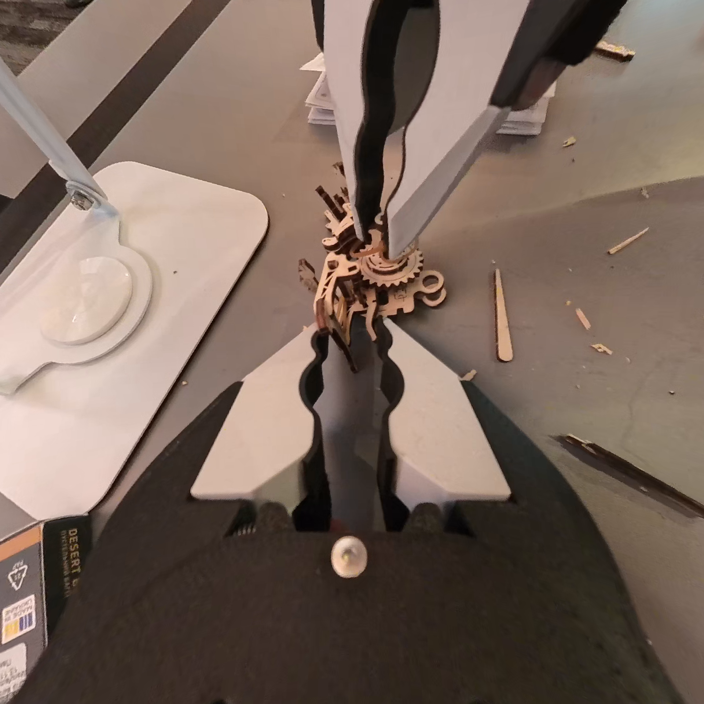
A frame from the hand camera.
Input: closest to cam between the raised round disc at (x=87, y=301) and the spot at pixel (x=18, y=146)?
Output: Between the raised round disc at (x=87, y=301) and the spot at pixel (x=18, y=146), the one more in the foreground is the raised round disc at (x=87, y=301).
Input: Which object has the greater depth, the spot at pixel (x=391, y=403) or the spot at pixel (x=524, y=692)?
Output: Of the spot at pixel (x=391, y=403) and the spot at pixel (x=524, y=692), the more distant from the viewpoint is the spot at pixel (x=391, y=403).
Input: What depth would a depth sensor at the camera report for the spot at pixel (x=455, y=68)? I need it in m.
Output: The estimated depth of the spot at pixel (x=455, y=68) from the camera is 0.078 m.
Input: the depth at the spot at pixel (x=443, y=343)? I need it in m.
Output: The distance from the camera to the spot at pixel (x=443, y=343) is 0.160 m.
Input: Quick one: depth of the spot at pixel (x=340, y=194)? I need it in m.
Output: Along the camera's viewing axis, the spot at pixel (x=340, y=194) is 0.202 m out.
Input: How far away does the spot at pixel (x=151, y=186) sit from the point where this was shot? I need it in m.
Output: The spot at pixel (x=151, y=186) has a depth from the camera of 0.225 m.
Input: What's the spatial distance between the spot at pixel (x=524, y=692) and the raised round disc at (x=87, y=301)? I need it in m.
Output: The straight-line distance between the spot at pixel (x=524, y=692) and the raised round disc at (x=87, y=301) is 0.254 m.
